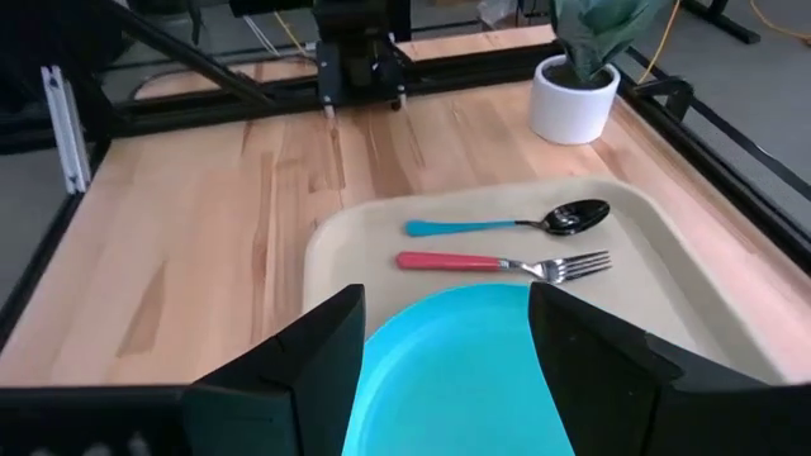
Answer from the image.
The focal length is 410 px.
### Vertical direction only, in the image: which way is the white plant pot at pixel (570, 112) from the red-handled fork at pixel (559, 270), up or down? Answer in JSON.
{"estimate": "up"}

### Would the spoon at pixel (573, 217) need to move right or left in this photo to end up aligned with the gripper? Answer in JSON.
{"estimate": "left"}

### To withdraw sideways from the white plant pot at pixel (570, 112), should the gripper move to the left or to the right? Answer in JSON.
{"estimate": "left"}

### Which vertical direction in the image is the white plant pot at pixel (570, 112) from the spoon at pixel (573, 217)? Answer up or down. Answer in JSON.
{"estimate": "up"}

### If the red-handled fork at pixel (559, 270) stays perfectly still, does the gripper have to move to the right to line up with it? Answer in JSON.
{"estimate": true}

